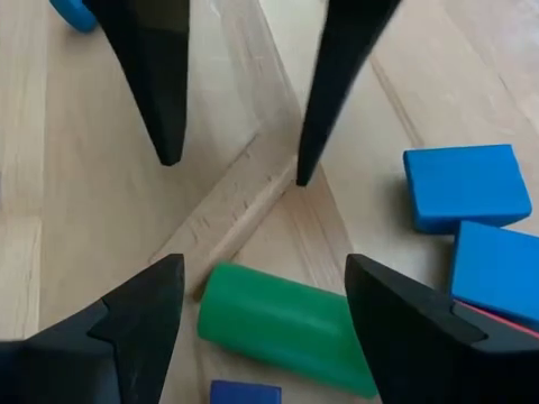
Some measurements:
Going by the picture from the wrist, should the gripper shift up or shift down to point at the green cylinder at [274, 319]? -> down
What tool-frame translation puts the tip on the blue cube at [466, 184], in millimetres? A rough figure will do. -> right: 75 millimetres / up: 16 millimetres / forward: 30 millimetres
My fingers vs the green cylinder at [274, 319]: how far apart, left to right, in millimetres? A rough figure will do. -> right: 3 millimetres
